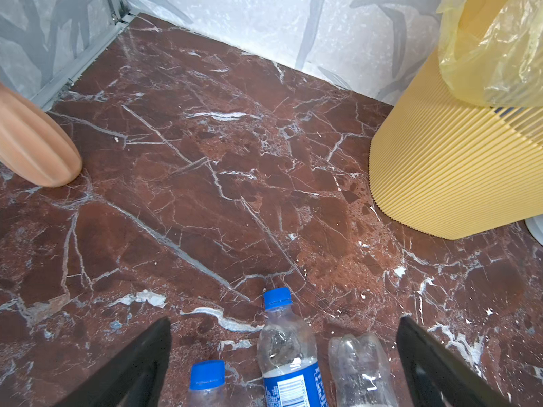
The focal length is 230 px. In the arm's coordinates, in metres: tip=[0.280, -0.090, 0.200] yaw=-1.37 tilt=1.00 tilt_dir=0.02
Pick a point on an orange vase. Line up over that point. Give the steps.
Orange vase: at (20, 134)
Where the gripper would land: (235, 339)
Offset right in the image ≈ -0.218 m
Offset up in the image ≈ 0.156 m
Image right, in the arm's axes = (cos(yaw), sin(yaw)) = (cos(-1.37), sin(-1.37)) = (0.199, -0.980)
Image up, in the arm's axes = (-sin(yaw), cos(yaw)) = (0.980, 0.199)
Move = offset right × image right + offset up × image up = -0.218 × (0.199, -0.980) + 0.156 × (0.980, 0.199) = (0.109, 0.245) m
Target = tip + move = (0.280, -0.090) + (0.109, 0.245) = (0.389, 0.155) m
Distance to move = √(0.109² + 0.245²) = 0.268 m
Lined up before moving (within 0.02 m)? 0.268 ≥ 0.02, so no
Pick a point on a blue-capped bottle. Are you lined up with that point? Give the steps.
Blue-capped bottle: at (287, 361)
Where the gripper would land: (235, 339)
Offset right in the image ≈ 0.044 m
Offset up in the image ≈ -0.017 m
Image right, in the arm's axes = (cos(yaw), sin(yaw)) = (cos(-1.37), sin(-1.37)) = (0.199, -0.980)
Image up, in the arm's axes = (-sin(yaw), cos(yaw)) = (0.980, 0.199)
Move = offset right × image right + offset up × image up = 0.044 × (0.199, -0.980) + (-0.017) × (0.980, 0.199) = (-0.008, -0.047) m
Target = tip + move = (0.280, -0.090) + (-0.008, -0.047) = (0.272, -0.137) m
Distance to move = √((-0.008)² + (-0.047)²) = 0.048 m
Lined up (within 0.02 m)? 0.048 ≥ 0.02, so no
